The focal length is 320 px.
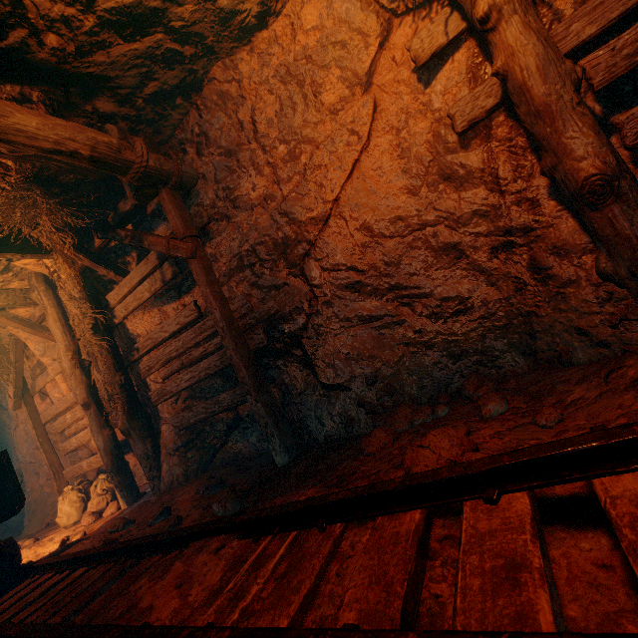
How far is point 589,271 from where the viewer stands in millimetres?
2357

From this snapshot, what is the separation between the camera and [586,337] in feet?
8.03

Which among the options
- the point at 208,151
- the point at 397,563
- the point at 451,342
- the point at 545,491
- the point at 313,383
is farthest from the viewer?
the point at 208,151

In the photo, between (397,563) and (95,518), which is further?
(95,518)

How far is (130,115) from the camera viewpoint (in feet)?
12.6

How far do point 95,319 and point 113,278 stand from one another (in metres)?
0.74

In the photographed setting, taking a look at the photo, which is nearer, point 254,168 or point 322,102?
point 322,102

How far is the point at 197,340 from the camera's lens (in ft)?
14.8

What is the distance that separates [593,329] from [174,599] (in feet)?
10.4

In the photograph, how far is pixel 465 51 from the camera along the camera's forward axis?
106 inches

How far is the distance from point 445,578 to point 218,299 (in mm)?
3483

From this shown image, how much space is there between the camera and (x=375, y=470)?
2.09 metres

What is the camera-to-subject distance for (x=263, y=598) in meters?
1.37

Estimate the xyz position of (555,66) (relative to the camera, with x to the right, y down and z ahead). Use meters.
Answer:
(1.56, -1.67, 2.11)

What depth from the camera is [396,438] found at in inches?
101

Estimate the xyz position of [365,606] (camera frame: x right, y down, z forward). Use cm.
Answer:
(15, 92, 102)

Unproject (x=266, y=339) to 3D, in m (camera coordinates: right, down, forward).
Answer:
(-0.65, 0.25, 3.98)

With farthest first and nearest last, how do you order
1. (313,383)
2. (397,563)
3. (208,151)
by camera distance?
(208,151) > (313,383) > (397,563)

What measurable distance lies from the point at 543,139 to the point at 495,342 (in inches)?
69.3

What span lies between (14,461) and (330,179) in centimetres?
1126

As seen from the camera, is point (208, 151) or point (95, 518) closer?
point (208, 151)

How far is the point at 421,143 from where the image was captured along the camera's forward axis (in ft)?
10.2

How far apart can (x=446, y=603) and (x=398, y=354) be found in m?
2.65
